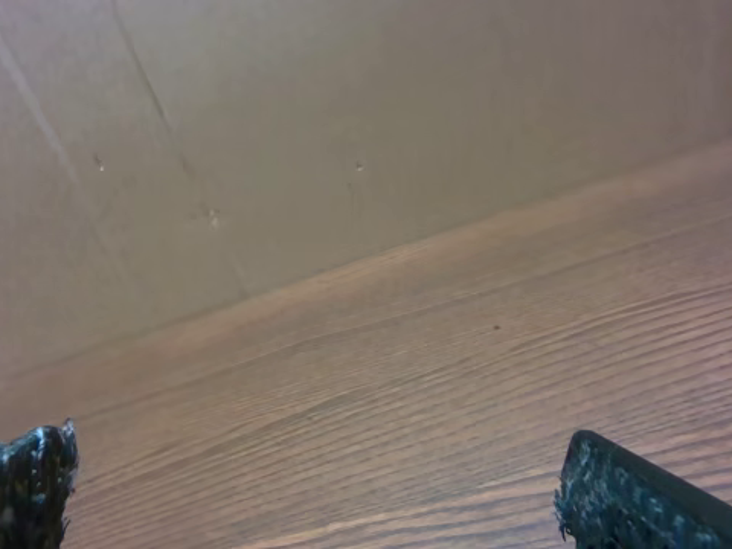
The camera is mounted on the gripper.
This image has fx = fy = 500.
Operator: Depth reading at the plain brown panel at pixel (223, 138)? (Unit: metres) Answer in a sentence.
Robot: That's 0.569 meters.
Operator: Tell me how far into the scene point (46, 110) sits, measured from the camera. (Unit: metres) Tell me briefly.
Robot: Roughly 0.541 meters.
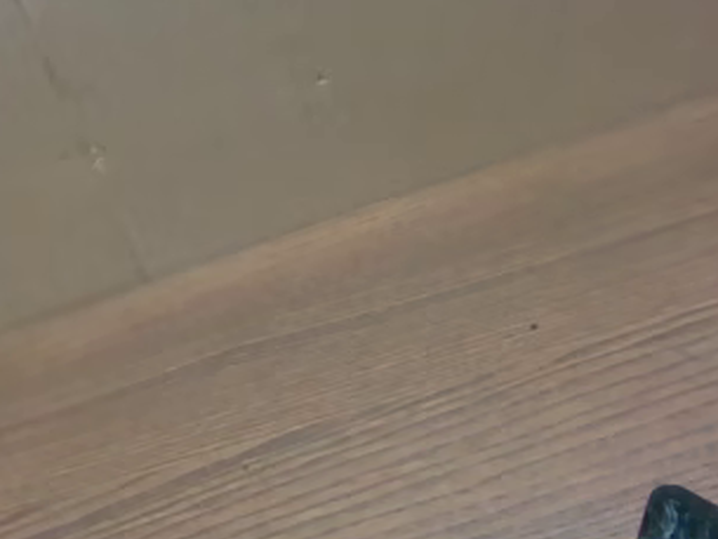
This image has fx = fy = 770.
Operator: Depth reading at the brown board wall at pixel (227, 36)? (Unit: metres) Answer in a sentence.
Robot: That's 0.568 meters.
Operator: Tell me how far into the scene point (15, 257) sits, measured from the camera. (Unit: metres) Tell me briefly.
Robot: Roughly 0.628 meters.
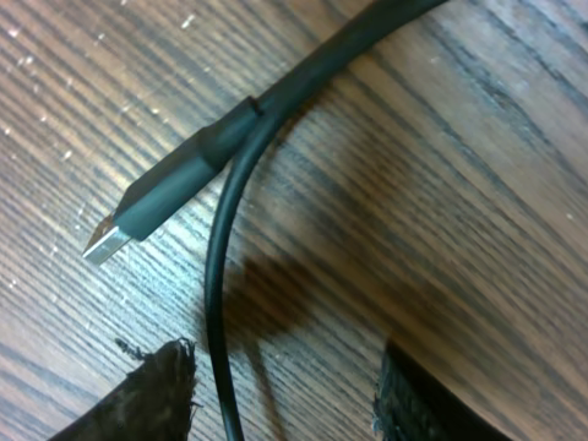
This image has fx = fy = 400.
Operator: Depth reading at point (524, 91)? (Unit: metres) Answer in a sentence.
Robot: That's 0.073 meters.
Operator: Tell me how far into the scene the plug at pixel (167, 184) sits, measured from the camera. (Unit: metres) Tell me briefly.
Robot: Roughly 0.076 meters.
